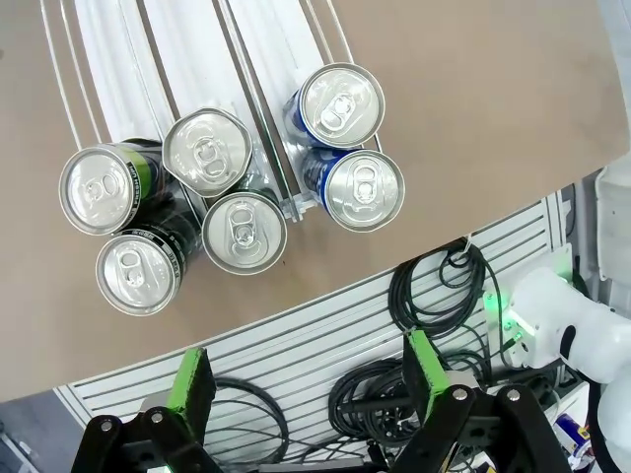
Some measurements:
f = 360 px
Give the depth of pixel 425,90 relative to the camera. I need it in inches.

About 13.4 in

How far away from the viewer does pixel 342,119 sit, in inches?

About 7.9 in

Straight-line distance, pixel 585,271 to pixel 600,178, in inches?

About 20.4 in

